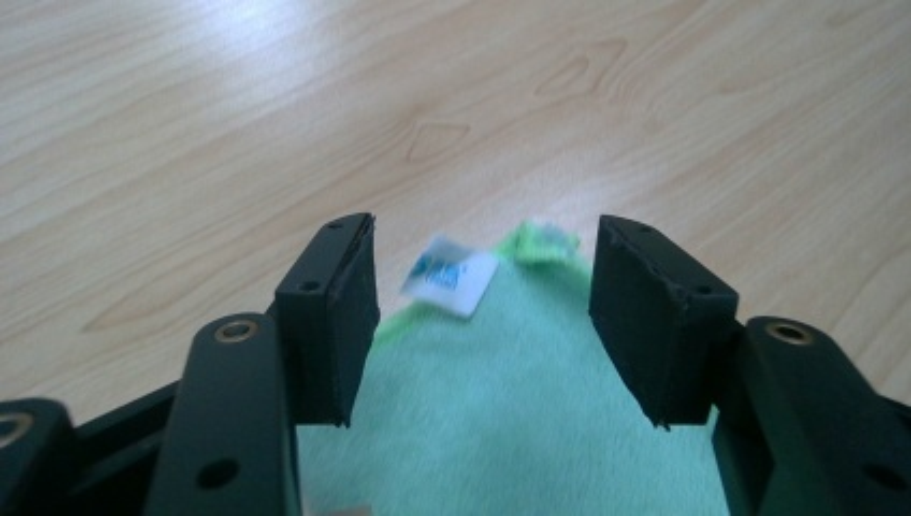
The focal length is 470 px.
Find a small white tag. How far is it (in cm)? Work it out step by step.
Location: (450, 274)
Opposite edges: (420, 260), (484, 292)
Size in the image = √((484 − 420)² + (292 − 260)²) = 72 px
Actual size ≈ 2.6 cm
Distance = focal length × actual size / size in the image = 470 × 2.6 / 72 = 17.0 cm
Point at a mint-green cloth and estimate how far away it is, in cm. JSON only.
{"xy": [501, 428], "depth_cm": 14.7}
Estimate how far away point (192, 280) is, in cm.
16.0
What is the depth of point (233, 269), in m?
0.162
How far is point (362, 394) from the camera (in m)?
0.148
